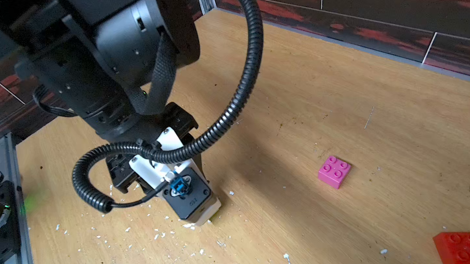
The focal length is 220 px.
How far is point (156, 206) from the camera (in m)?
0.368
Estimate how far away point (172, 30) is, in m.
0.141
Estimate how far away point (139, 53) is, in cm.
14.6
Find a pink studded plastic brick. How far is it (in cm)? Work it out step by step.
Location: (336, 169)
Edges: (327, 183), (340, 159)
Size in the image = √((340 − 327)² + (183 − 159)²) = 27 px
Physical size ≈ 3.6 cm
Distance from the camera = focal length × physical size ÷ size in the image = 220 × 3.6 ÷ 27 = 29.3 cm
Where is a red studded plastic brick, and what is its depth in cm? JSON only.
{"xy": [464, 256], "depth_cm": 22.0}
